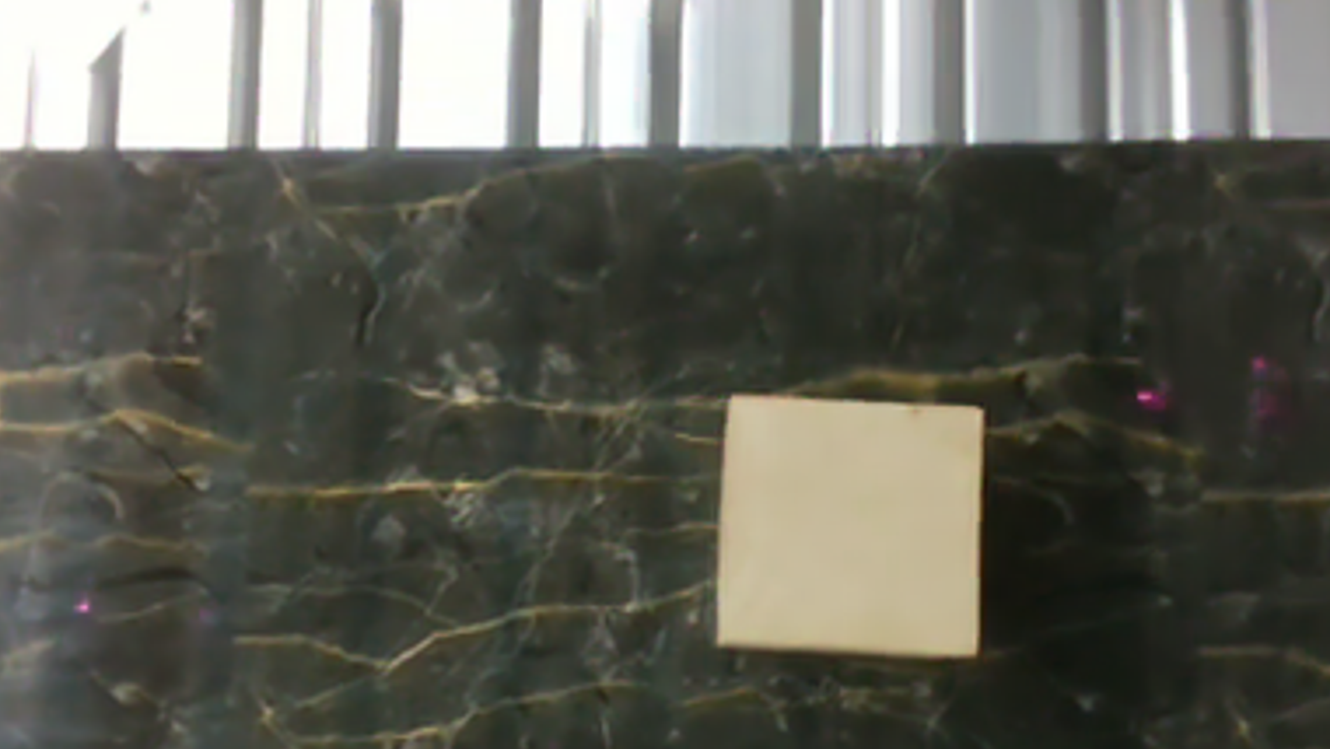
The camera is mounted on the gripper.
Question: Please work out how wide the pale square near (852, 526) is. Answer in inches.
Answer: 2.4 inches

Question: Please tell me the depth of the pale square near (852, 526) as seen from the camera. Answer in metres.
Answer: 0.368 metres

